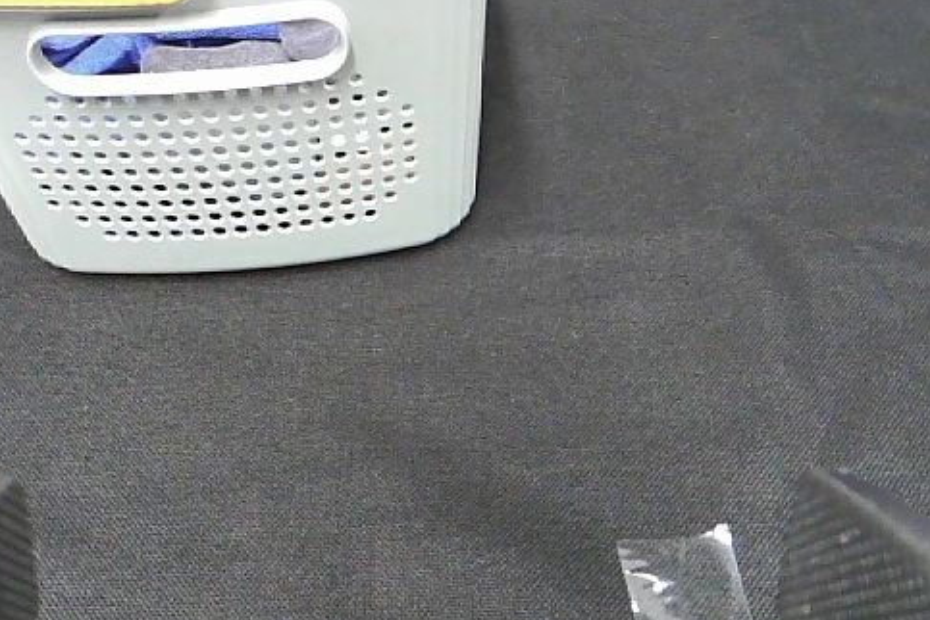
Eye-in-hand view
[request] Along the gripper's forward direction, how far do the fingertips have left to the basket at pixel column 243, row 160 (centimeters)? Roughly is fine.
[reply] 31 cm
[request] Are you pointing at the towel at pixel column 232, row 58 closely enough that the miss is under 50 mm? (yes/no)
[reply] no
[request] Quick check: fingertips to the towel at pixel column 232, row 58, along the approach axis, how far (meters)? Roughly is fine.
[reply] 0.28 m
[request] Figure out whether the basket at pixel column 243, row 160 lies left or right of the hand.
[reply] left
